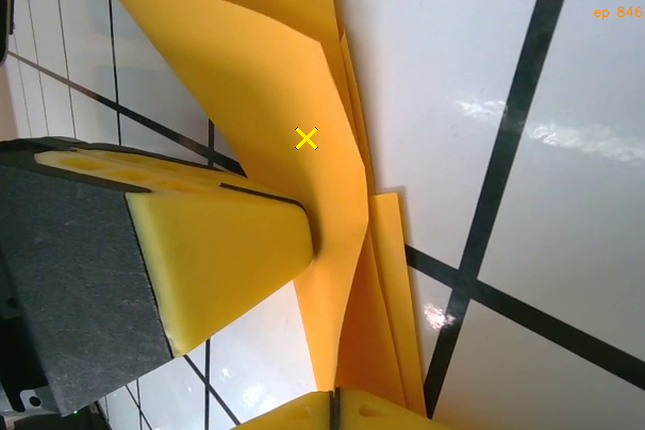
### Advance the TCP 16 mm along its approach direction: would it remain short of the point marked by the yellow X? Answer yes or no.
yes

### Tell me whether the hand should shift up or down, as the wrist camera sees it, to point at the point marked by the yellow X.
up

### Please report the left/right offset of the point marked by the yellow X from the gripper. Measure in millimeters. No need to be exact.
7 left

